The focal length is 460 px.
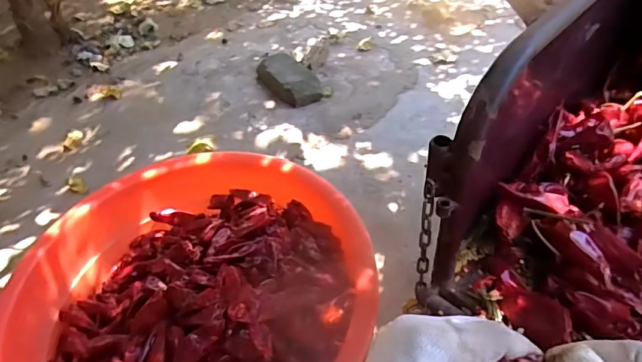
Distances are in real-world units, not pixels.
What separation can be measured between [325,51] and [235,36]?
1.172 ft

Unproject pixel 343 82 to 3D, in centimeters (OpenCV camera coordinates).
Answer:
(6.7, -29.9, 141.2)

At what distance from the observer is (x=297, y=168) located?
847 mm

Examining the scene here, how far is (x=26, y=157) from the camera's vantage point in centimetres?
124.1

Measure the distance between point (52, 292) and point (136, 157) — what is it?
495 millimetres

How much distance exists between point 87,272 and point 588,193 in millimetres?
807

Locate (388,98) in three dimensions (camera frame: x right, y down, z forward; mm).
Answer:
(192, -234, 1328)

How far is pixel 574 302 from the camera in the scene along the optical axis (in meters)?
0.398

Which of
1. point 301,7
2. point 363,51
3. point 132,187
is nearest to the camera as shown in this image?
point 132,187

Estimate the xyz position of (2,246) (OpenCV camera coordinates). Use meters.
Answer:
(-0.730, 0.148, 1.039)

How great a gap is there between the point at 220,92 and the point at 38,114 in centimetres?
55.5

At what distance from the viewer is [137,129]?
127.1cm

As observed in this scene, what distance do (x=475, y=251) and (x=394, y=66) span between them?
1.084 metres

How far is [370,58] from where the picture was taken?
5.015ft

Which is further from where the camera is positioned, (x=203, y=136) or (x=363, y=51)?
(x=363, y=51)

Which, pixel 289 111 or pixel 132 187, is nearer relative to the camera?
pixel 132 187

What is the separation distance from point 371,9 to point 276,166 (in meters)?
1.115

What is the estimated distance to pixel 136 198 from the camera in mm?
891

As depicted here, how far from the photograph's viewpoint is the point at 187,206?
0.943 meters

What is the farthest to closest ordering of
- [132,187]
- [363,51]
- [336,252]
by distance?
[363,51]
[132,187]
[336,252]

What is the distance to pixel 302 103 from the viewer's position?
1.314 meters

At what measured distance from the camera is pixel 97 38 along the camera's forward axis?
1.662 metres

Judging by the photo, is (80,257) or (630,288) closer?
(630,288)
